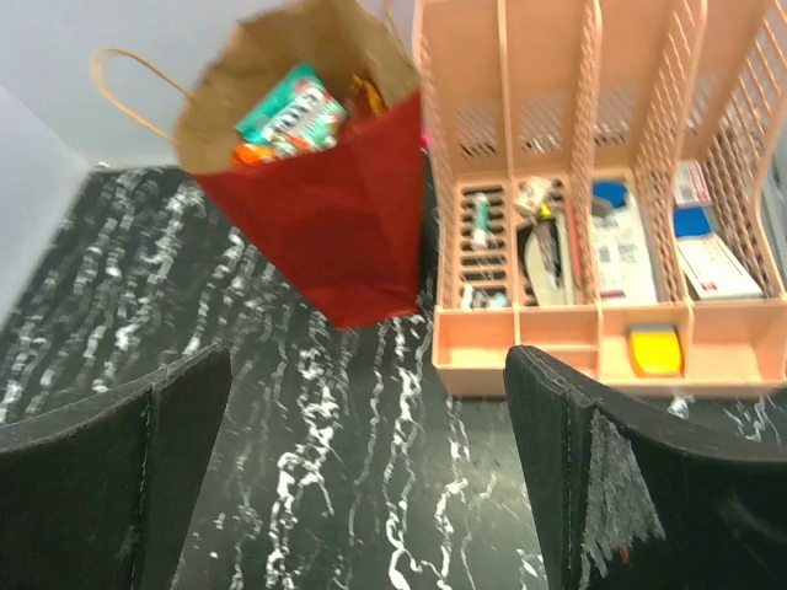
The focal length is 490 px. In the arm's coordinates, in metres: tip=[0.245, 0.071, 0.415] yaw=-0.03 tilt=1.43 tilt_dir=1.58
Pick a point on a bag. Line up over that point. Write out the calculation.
Bag: at (332, 215)
Where the gripper would land: (484, 515)
Gap right in the image ≈ -0.105 m
Gap up in the image ≈ 0.257 m
Image right, in the arm's axes = (cos(yaw), sin(yaw)) = (cos(-0.03), sin(-0.03)) = (1.000, -0.030)
Image up, in the arm's axes = (-sin(yaw), cos(yaw)) = (0.030, 1.000)
Move = gap right × image right + gap up × image up = -0.105 × (1.000, -0.030) + 0.257 × (0.030, 1.000) = (-0.097, 0.260) m
Goal = tip + move = (0.245, 0.071) + (-0.097, 0.260) = (0.148, 0.331) m
Distance to move = √((-0.097)² + 0.260²) = 0.278 m
Already lined up (within 0.02 m)? 0.278 ≥ 0.02, so no
